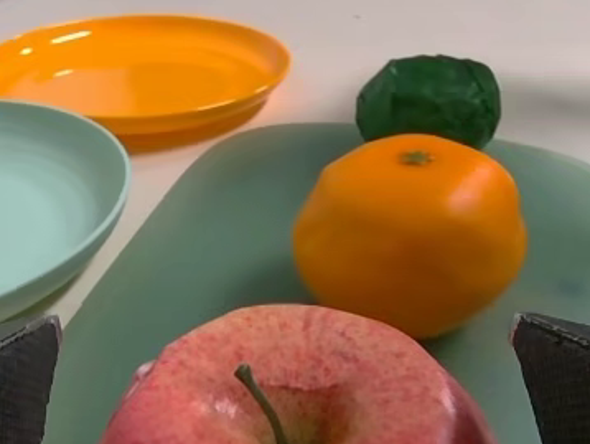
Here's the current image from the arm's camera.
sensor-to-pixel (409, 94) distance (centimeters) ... 30
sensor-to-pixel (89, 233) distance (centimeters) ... 26
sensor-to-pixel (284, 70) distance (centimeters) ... 41
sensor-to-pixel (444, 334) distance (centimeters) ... 22
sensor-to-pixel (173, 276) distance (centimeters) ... 24
